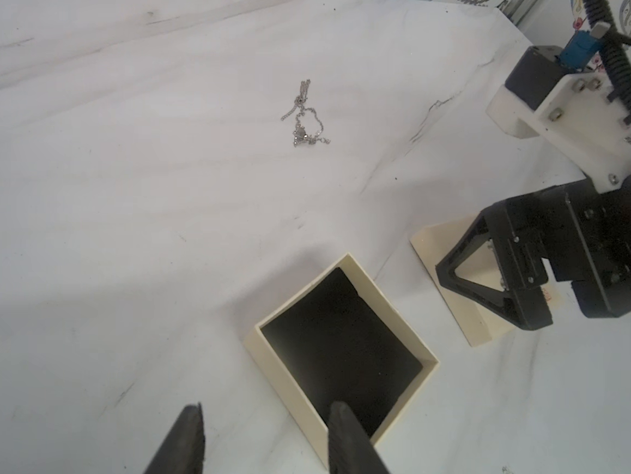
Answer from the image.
The box seen at [335, 345] measures 8.5 cm across.
From the lens, the box seen at [335, 345] is about 21.6 cm away.
